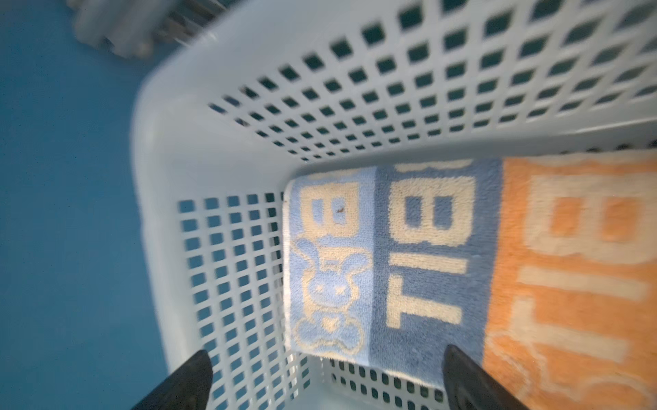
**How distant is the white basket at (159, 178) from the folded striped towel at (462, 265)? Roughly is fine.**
17 cm.

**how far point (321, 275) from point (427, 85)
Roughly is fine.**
13 cm.

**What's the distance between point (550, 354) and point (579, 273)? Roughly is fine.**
4 cm.

